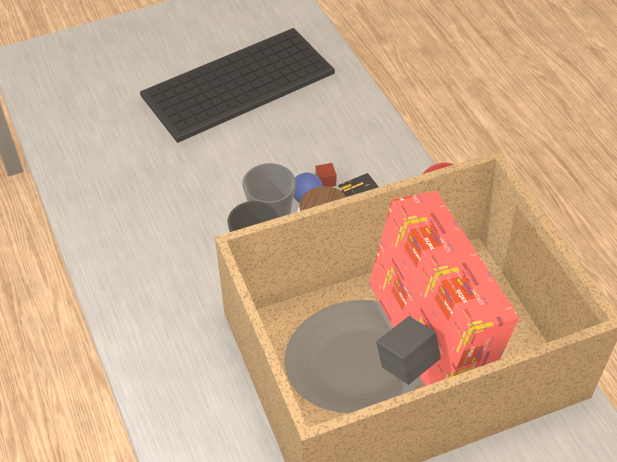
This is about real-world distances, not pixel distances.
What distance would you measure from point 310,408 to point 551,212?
141.7 centimetres

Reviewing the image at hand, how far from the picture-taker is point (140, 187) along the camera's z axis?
4.893 ft

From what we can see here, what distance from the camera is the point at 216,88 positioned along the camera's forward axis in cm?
160.7

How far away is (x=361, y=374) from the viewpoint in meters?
1.247

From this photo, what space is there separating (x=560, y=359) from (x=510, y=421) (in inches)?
5.01

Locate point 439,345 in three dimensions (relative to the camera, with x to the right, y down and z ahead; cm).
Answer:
(15.4, 13.5, 114.2)

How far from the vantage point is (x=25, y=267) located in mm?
2385

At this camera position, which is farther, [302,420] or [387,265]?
[387,265]

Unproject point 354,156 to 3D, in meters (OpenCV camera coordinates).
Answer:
(0.072, -0.117, 1.531)

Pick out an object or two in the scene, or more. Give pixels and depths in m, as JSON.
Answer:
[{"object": "cube", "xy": [326, 174], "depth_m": 1.472}, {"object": "block", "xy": [409, 349], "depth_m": 1.104}]

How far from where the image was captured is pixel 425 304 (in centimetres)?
115.6

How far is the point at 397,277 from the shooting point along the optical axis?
3.984ft

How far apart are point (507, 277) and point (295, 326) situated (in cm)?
30.8

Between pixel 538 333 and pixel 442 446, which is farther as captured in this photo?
pixel 538 333

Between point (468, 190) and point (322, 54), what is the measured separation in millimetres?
481

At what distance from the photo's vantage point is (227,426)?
1.235 metres

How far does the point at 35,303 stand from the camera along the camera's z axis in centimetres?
231.7

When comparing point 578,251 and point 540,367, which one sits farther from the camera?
point 578,251
